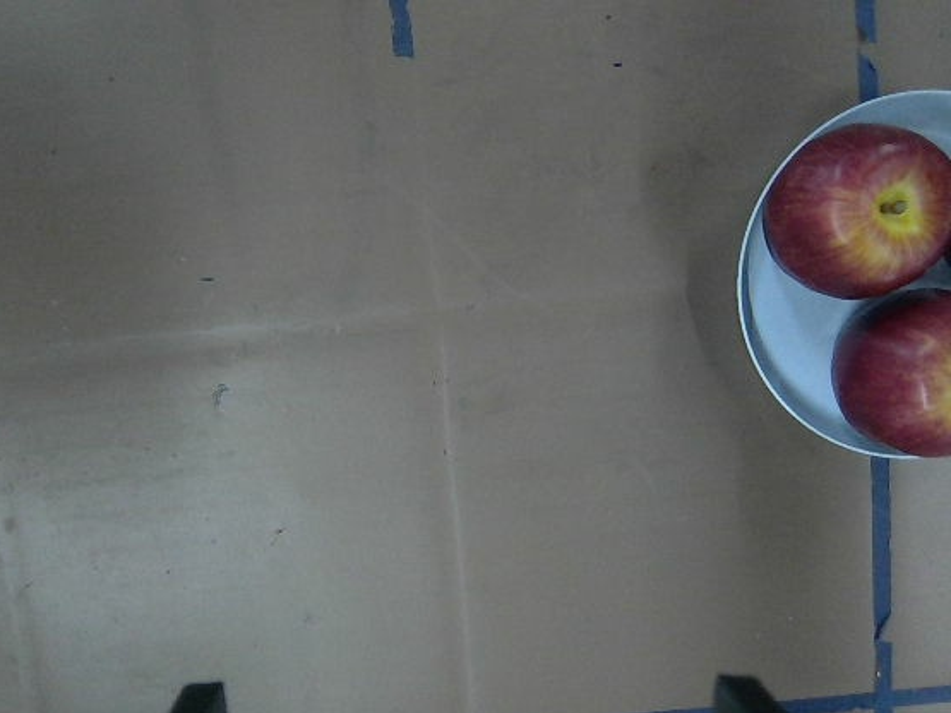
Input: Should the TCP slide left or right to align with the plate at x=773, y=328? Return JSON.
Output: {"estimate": "right"}
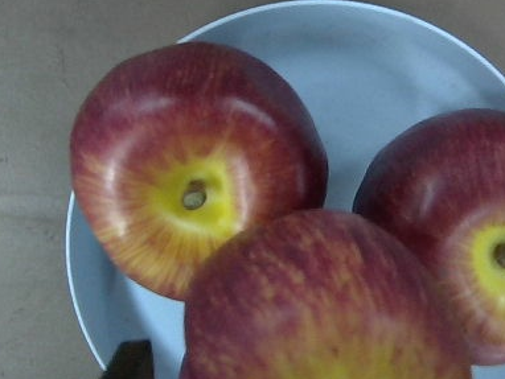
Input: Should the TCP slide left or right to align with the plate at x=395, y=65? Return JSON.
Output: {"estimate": "right"}
